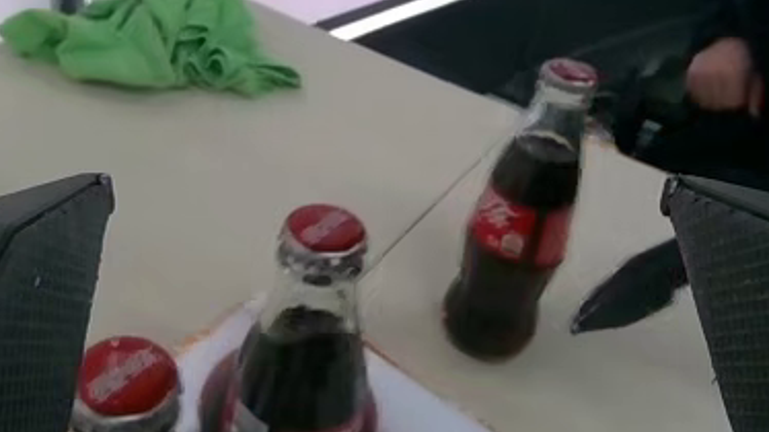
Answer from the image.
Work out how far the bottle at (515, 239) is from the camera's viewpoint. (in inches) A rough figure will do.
around 17 inches

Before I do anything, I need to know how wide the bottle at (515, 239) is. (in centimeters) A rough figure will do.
around 5 centimeters

